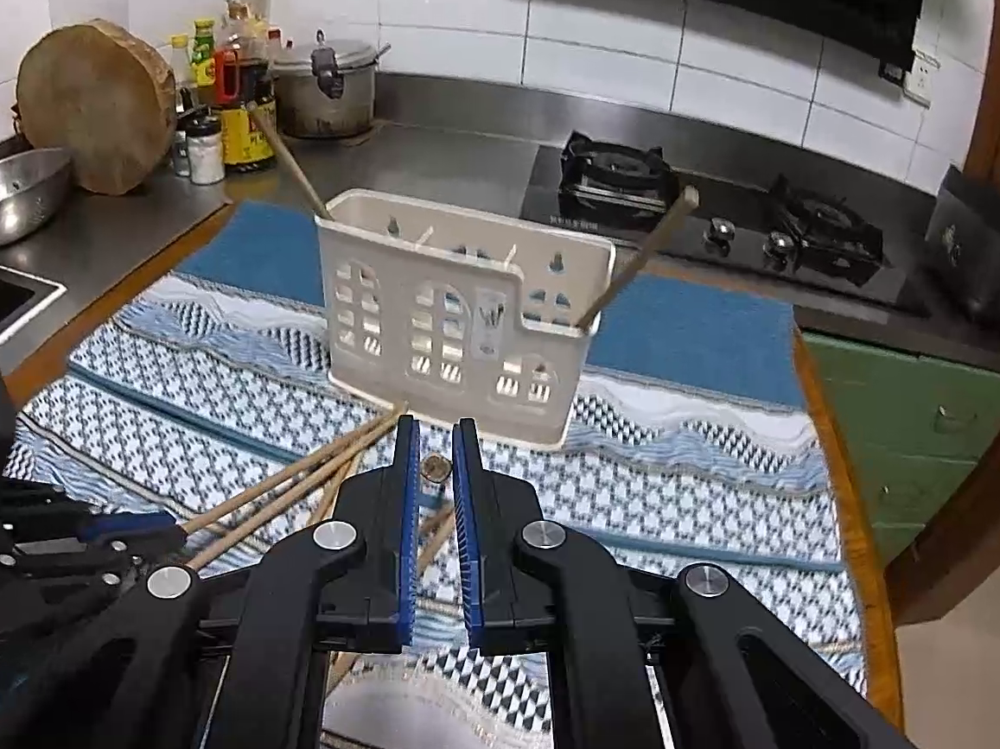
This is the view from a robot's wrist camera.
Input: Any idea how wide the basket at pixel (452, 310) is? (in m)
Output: Roughly 0.183 m.
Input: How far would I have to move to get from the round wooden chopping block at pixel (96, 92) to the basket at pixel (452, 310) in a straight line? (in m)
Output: Roughly 0.741 m.
